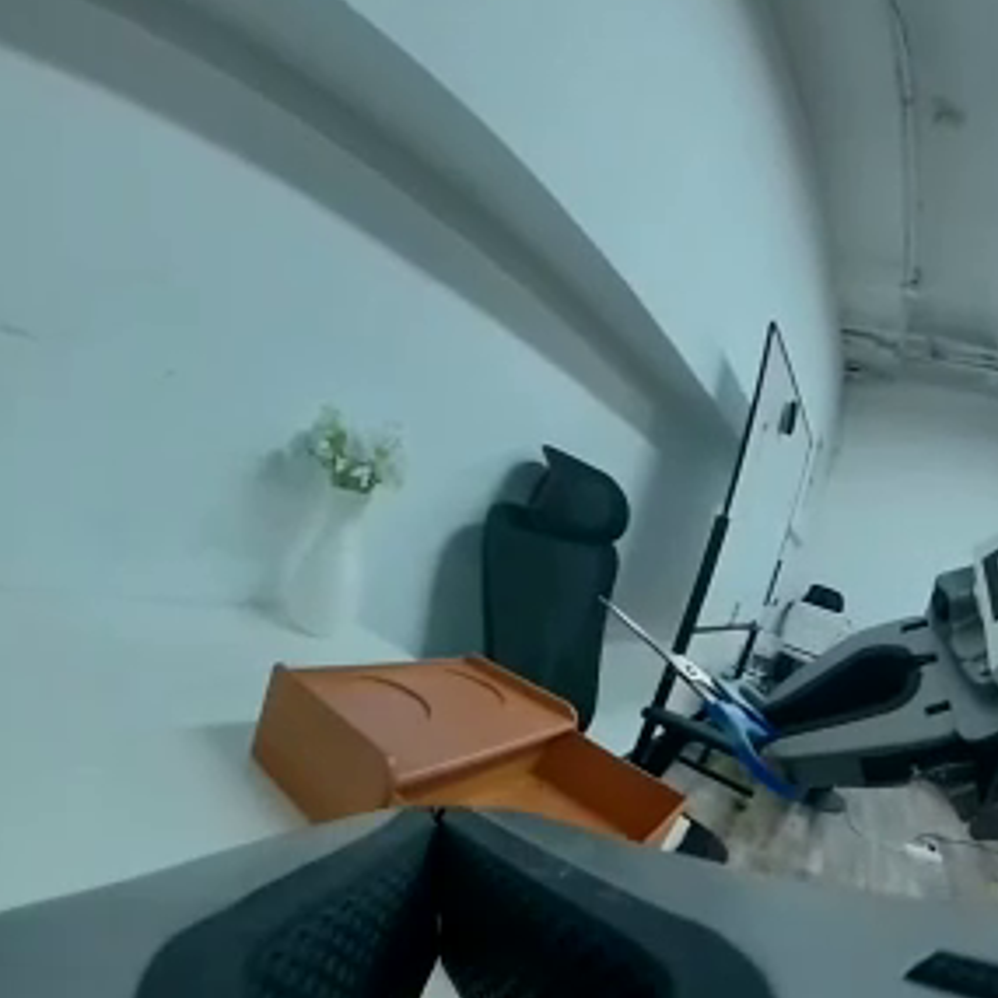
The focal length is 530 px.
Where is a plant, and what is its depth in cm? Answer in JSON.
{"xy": [355, 463], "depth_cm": 70.5}
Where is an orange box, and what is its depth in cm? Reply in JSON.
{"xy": [425, 730], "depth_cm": 38.3}
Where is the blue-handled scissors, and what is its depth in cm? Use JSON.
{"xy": [723, 705], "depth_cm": 25.5}
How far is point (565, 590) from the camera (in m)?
1.212
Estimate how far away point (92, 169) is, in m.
0.451
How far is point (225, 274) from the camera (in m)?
0.604
